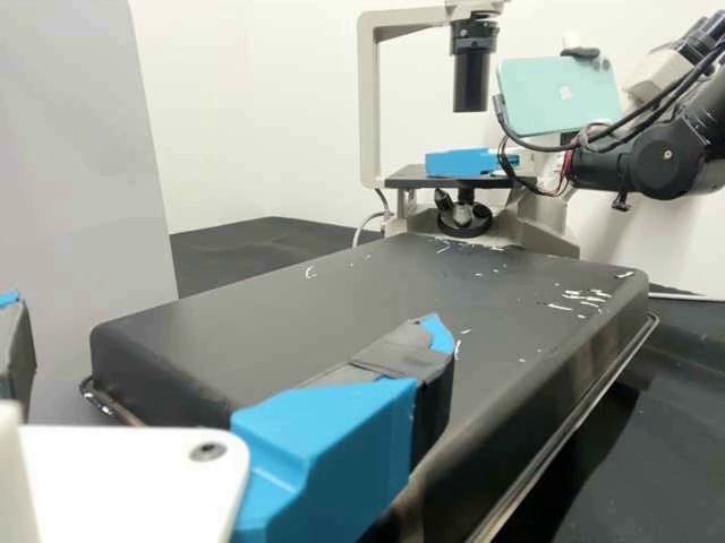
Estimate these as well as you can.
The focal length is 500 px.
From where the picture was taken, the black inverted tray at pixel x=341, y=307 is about 32.8 cm away.
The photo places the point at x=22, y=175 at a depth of 29.0 cm.
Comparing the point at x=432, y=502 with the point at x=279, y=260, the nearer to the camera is the point at x=432, y=502.
